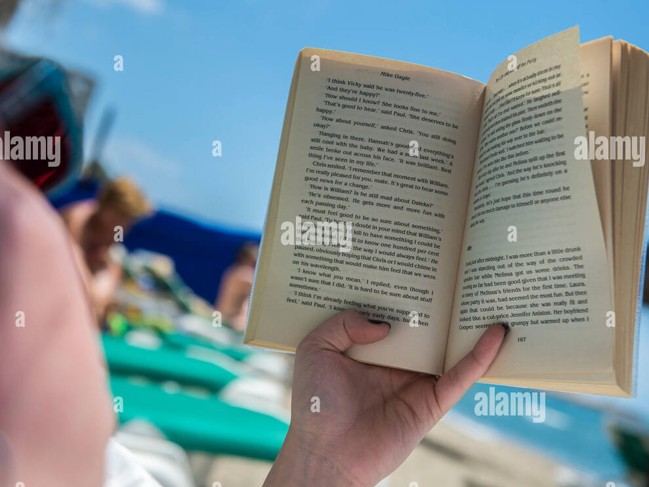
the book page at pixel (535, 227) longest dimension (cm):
17.5
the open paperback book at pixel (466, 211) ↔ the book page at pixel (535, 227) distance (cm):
4.6
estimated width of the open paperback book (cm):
21.0
